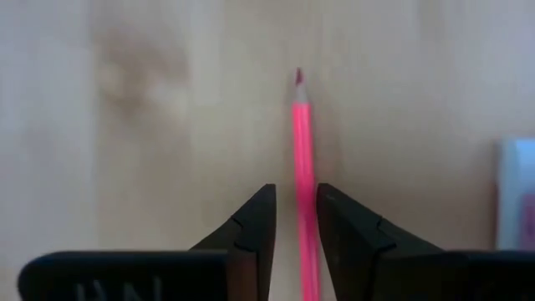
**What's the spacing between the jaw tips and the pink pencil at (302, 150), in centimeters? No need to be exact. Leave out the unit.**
2

